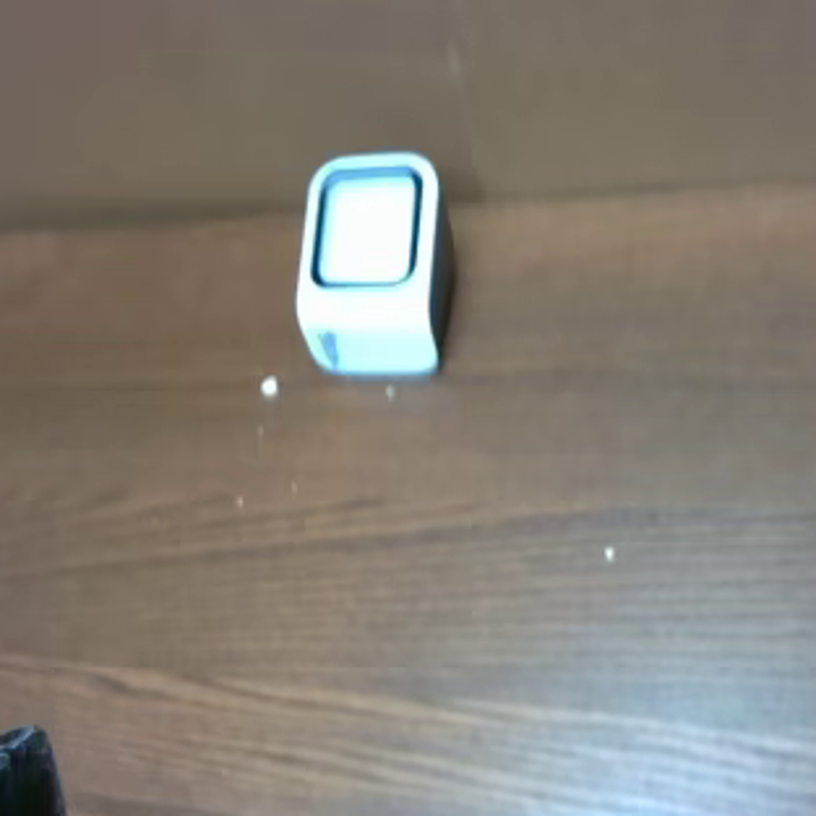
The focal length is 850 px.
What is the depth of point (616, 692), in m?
0.441
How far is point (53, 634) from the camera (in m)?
0.534
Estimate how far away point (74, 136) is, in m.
0.666
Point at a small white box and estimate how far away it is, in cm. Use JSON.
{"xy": [376, 264], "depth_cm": 53.7}
